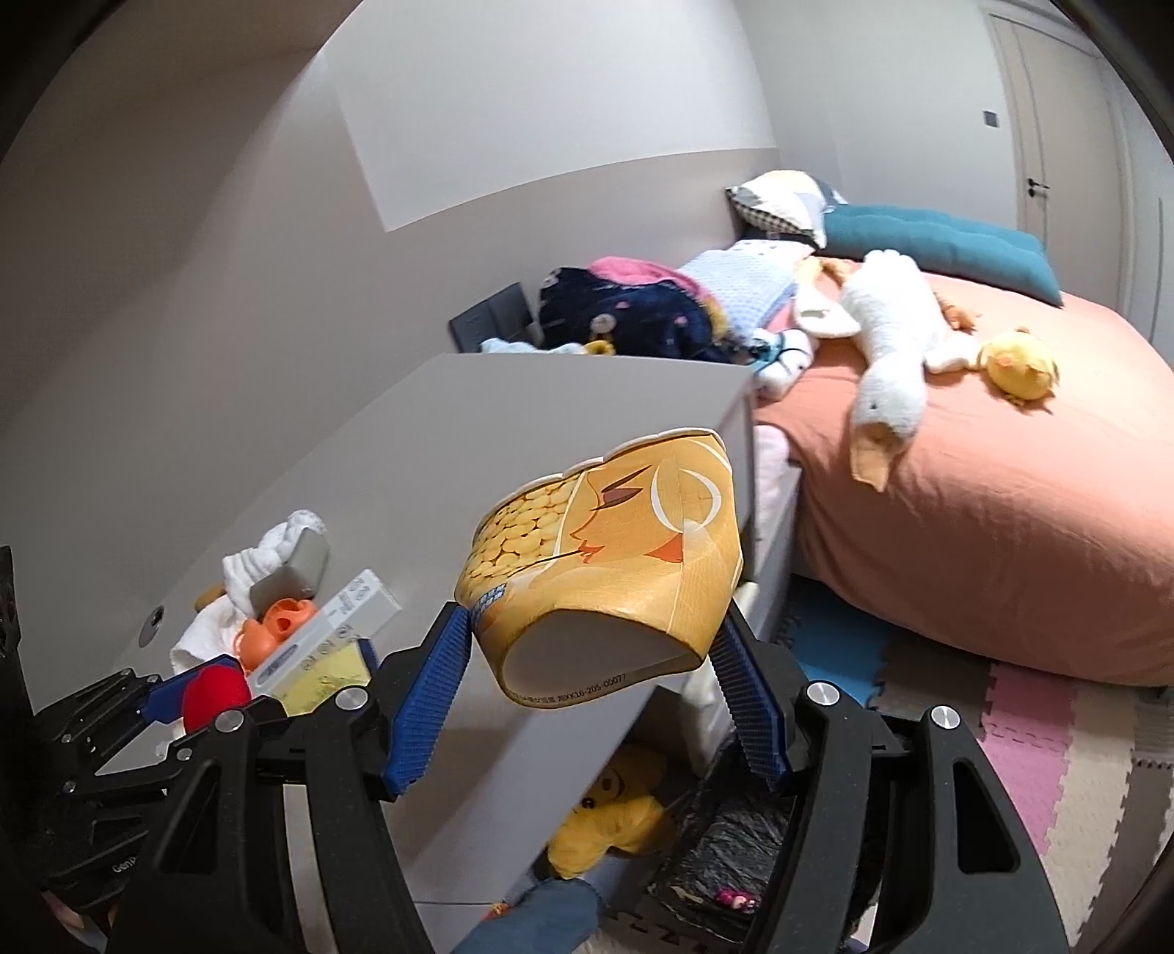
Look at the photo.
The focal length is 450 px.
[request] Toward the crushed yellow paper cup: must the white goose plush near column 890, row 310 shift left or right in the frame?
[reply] left
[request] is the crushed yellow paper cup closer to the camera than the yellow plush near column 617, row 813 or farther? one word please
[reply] closer
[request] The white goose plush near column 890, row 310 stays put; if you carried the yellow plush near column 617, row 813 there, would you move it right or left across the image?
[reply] right
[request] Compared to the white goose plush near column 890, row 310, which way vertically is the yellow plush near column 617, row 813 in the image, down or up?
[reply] down
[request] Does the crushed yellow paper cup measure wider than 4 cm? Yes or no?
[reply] yes
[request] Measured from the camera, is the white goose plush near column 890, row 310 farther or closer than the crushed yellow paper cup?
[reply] farther
